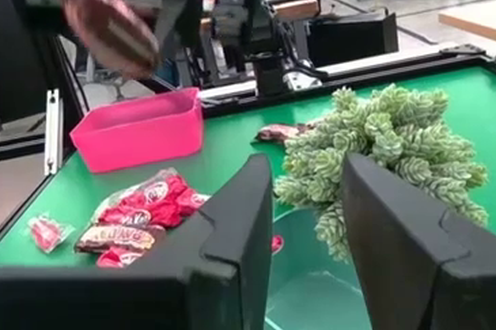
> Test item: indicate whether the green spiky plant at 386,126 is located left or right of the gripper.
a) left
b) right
b) right
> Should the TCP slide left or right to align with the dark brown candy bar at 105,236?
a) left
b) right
a) left
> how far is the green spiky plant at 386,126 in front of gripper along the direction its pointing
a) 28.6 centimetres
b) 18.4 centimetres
b) 18.4 centimetres
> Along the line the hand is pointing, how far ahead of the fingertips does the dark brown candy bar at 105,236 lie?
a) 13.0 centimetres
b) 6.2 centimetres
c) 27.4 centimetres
c) 27.4 centimetres
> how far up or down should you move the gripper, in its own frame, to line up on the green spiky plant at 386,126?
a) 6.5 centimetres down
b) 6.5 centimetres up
a) 6.5 centimetres down
